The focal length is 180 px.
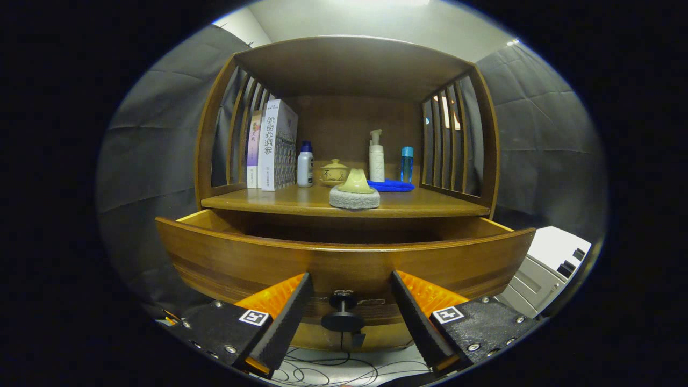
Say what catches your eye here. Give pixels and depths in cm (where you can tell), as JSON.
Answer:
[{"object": "small dark round knob", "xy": [342, 312]}, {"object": "cream lidded pot", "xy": [334, 172], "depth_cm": 45.0}, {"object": "pale floor", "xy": [344, 371]}, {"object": "clear blue bottle", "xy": [407, 164]}, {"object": "blue cap", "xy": [306, 146], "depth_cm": 42.9}, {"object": "white pump bottle", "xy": [376, 156], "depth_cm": 48.7}]

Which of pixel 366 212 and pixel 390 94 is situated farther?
pixel 390 94

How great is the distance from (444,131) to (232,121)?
54.3cm

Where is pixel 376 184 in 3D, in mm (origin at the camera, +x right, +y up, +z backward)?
(66, 45, -414)

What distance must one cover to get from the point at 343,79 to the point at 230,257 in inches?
21.36

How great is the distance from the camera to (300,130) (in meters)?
0.54

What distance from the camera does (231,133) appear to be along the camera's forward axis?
0.31 m

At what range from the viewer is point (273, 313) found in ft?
0.25

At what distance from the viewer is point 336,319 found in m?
0.11

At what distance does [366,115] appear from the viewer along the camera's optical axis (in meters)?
0.54

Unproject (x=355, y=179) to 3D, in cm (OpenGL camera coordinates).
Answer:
(0.9, 3.7, -26.3)

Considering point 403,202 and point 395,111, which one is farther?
point 395,111

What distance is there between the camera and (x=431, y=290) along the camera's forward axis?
3.93 inches

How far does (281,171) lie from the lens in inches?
16.11

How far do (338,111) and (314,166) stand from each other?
9.37 inches

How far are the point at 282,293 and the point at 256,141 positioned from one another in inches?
16.36

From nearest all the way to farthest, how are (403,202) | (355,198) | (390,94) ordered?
(355,198)
(403,202)
(390,94)

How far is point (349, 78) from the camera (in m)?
0.39
